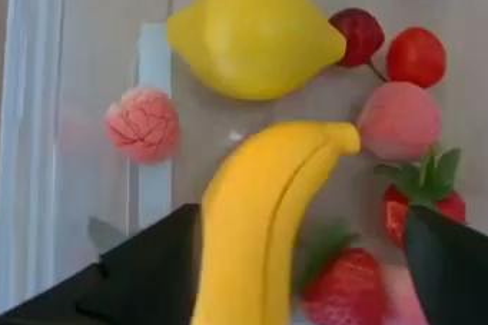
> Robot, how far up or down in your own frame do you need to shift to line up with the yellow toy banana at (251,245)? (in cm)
Down by 2.6 centimeters
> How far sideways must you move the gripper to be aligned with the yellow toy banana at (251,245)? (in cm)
Left by 1.4 centimeters
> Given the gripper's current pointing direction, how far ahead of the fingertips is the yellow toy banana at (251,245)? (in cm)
3.1 centimeters
